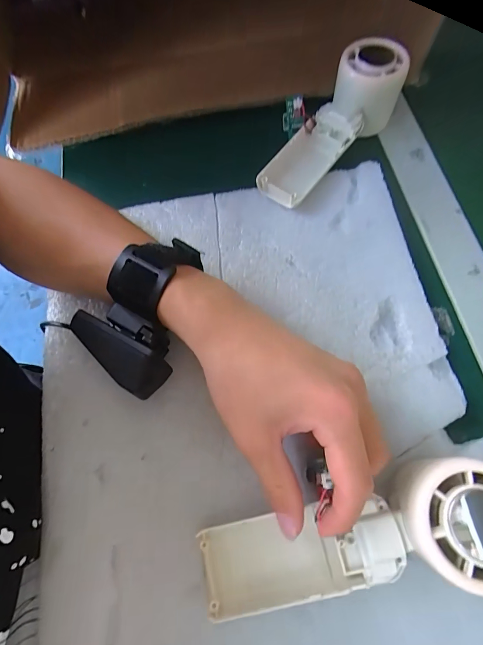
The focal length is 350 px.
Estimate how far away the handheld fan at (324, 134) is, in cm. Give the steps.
Edges: (397, 42), (282, 206)
Actual span ≈ 17.6 cm
Span in the image = √((397 − 282)² + (206 − 42)²) = 200 px
Depth = focal length × actual span / span in the image = 350 × 17.6 / 200 = 30.8 cm
